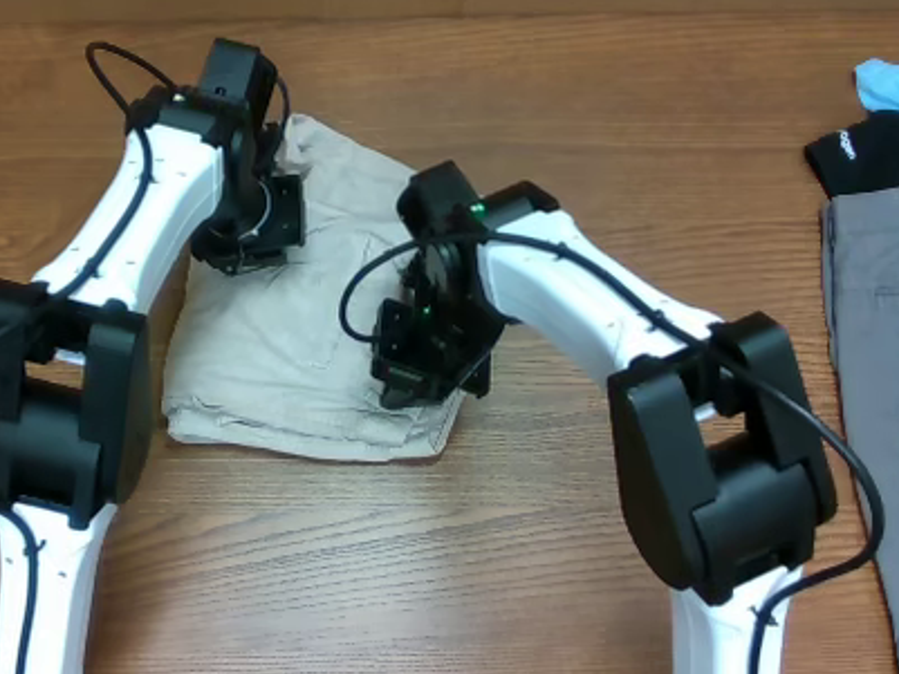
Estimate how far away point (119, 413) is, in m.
0.56
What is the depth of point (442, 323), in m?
0.79
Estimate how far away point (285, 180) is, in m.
0.88
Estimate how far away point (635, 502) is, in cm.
55.2
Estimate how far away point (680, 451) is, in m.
0.51
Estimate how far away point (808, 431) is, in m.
0.52
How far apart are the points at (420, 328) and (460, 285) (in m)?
0.11
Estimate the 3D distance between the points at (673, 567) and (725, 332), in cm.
12.6
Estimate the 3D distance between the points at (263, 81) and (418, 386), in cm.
27.3
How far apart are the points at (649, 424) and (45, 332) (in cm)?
33.7
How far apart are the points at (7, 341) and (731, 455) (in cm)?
39.3
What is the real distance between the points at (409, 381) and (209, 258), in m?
0.20
